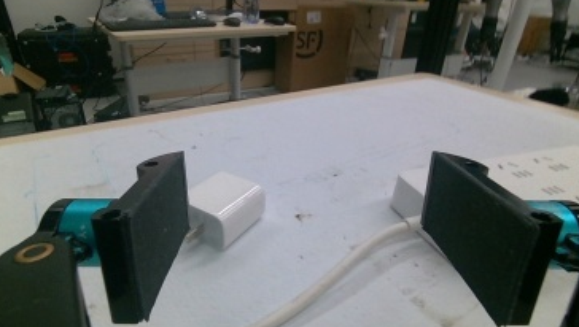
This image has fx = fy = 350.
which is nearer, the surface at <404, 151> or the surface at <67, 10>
the surface at <404, 151>
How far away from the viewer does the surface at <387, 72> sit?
2.36 meters
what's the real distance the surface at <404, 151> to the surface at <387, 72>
2.13 meters
